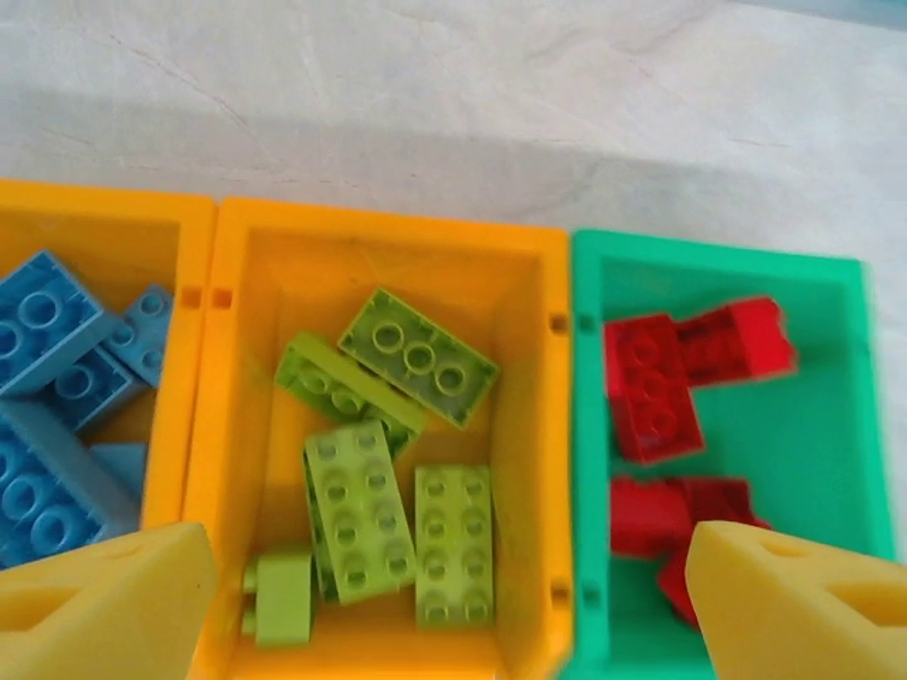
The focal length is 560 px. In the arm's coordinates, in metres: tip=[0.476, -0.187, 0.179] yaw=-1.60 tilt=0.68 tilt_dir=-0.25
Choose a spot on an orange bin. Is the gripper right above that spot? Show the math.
Orange bin: at (186, 427)
Where the gripper would land: (392, 497)
Gap right in the picture: about -0.066 m
Gap up in the picture: about 0.025 m
Picture right, in the arm's axes = (cos(yaw), sin(yaw)) = (cos(-1.60), sin(-1.60)) = (-0.029, -1.000)
Picture up, in the arm's axes = (-sin(yaw), cos(yaw)) = (1.000, -0.029)
Move = gap right * picture right + gap up * picture up = -0.066 * (-0.029, -1.000) + 0.025 * (1.000, -0.029) = (0.027, 0.065) m
Goal = tip + move = (0.476, -0.187) + (0.027, 0.065) = (0.503, -0.122) m
Length of the move = sqrt(0.027^2 + 0.065^2) = 0.070 m
Lined up (within 0.02 m)? 0.070 >= 0.02, so no
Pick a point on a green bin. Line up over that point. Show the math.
Green bin: at (709, 255)
Where the gripper would land: (392, 497)
Gap right in the picture: about 0.113 m
Gap up in the picture: about 0.088 m
Picture right, in the arm's axes = (cos(yaw), sin(yaw)) = (cos(-1.60), sin(-1.60)) = (-0.029, -1.000)
Picture up, in the arm's axes = (-sin(yaw), cos(yaw)) = (1.000, -0.029)
Move = gap right * picture right + gap up * picture up = 0.113 * (-0.029, -1.000) + 0.088 * (1.000, -0.029) = (0.085, -0.116) m
Goal = tip + move = (0.476, -0.187) + (0.085, -0.116) = (0.561, -0.303) m
Length of the move = sqrt(0.085^2 + (-0.116)^2) = 0.144 m
Lined up before the move (within 0.02 m)? 0.144 >= 0.02, so no
